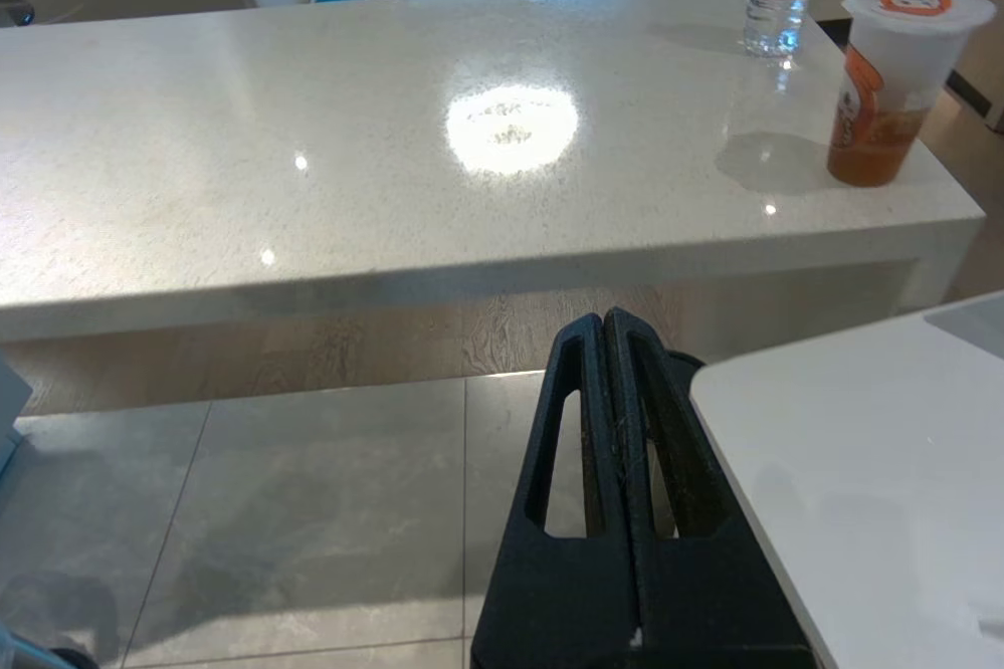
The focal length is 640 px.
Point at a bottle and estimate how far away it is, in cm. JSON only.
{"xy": [779, 43], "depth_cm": 68.3}
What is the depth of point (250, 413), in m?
1.454
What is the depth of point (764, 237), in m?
0.495
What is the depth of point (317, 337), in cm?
160.4
